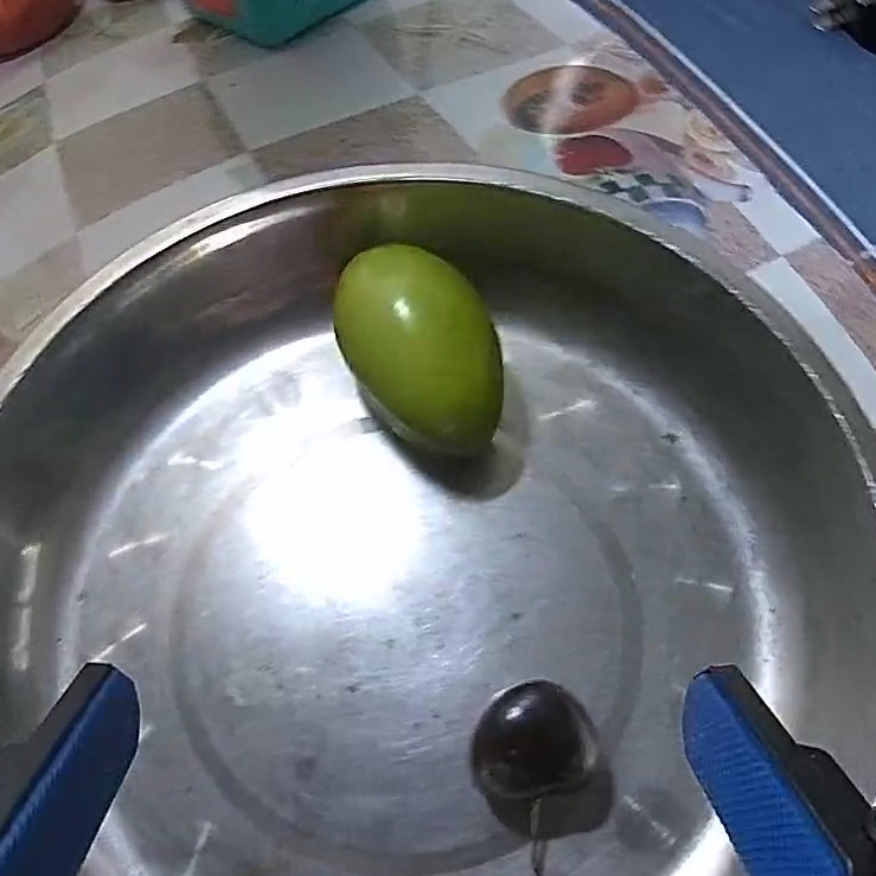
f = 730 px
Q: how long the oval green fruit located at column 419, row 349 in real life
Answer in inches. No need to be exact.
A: 2 inches
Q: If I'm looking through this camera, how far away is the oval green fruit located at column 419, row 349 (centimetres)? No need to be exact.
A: 16 centimetres
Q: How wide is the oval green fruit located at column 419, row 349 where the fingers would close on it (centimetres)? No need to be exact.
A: 3 centimetres
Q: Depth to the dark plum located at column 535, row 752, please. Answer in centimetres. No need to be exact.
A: 14 centimetres
